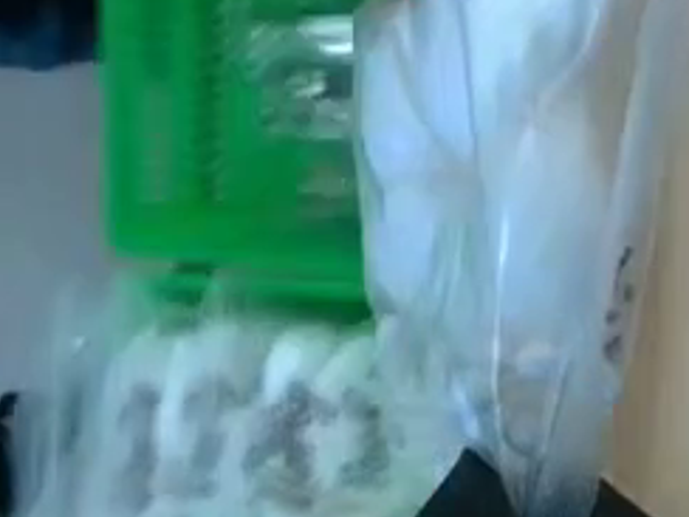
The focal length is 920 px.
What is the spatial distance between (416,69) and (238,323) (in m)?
0.179

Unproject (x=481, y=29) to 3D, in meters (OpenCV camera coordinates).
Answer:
(0.019, -0.030, 0.124)

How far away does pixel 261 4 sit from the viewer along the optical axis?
1.145ft

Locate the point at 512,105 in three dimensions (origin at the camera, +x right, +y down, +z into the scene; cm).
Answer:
(2.2, -2.0, 12.0)

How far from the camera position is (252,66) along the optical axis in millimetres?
352

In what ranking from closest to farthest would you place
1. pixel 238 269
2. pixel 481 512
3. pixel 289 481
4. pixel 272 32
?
pixel 481 512 → pixel 289 481 → pixel 238 269 → pixel 272 32

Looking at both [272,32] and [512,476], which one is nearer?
[512,476]

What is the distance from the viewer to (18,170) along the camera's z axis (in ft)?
4.700

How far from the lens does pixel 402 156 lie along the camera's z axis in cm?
13.3

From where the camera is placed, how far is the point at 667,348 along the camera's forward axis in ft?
0.947

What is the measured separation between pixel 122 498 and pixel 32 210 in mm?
1214

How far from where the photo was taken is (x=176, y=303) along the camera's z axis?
0.309m

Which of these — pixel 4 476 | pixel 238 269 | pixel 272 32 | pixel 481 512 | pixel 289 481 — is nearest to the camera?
pixel 481 512

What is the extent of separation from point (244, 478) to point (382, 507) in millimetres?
43

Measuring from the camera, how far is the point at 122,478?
287 millimetres

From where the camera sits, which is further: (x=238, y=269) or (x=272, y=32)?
(x=272, y=32)

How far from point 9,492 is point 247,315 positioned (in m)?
0.202

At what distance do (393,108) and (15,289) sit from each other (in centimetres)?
141.8

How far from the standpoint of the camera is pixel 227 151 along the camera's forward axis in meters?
0.345

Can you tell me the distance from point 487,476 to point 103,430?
0.731ft

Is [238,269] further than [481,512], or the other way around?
[238,269]

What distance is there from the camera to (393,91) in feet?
0.438

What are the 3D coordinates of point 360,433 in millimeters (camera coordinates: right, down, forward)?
(5, 53, 275)
